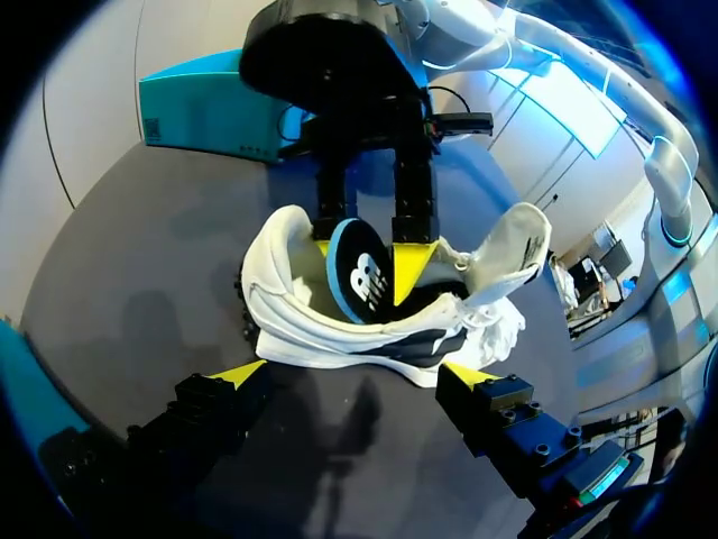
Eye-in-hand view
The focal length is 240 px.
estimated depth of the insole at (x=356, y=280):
12.8 centimeters
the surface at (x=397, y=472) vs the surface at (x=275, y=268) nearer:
The surface at (x=275, y=268)
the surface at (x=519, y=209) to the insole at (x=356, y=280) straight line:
11.5 centimeters
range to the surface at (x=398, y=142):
10.7 centimeters
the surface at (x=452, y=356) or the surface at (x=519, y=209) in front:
The surface at (x=519, y=209)
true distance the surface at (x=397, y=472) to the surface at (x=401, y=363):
10.9 centimeters
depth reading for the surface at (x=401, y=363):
18.7 centimeters
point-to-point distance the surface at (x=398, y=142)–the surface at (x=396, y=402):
20.7 centimeters
